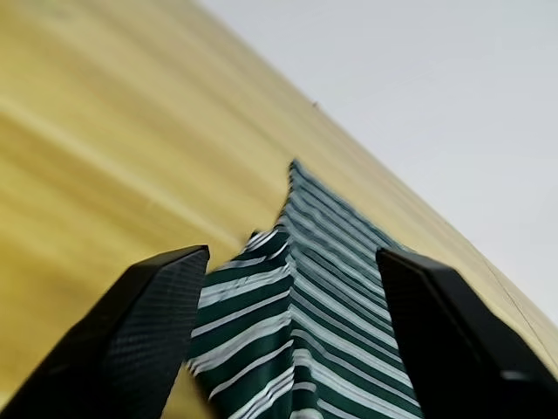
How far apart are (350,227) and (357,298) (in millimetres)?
133

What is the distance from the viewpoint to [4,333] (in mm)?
108

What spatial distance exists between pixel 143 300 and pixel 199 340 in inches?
4.17

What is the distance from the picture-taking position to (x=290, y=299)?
214 mm

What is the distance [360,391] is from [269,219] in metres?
0.166

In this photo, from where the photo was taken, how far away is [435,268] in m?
0.068

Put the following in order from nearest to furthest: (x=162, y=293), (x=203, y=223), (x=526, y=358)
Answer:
(x=526, y=358), (x=162, y=293), (x=203, y=223)

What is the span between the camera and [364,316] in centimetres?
26.8

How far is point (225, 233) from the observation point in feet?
0.710

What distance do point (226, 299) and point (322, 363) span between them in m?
0.087

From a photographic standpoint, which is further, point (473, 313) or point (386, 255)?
point (386, 255)

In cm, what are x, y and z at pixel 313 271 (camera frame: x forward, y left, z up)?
(25.9, -3.0, -4.3)

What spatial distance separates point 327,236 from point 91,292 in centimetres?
24.0

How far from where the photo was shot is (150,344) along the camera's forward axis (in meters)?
0.063

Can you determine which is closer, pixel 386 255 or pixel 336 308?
pixel 386 255

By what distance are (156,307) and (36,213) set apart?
127 millimetres

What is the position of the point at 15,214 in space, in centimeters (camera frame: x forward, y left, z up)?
(13.3, 13.7, 0.7)

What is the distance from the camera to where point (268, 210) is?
0.905 ft

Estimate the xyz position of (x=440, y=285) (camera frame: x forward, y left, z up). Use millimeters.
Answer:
(63, -37, -14)

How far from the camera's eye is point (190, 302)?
0.284 ft

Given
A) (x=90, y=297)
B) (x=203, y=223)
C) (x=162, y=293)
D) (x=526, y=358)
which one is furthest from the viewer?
(x=203, y=223)

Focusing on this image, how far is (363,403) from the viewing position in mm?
200

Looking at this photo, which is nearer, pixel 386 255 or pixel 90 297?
pixel 386 255
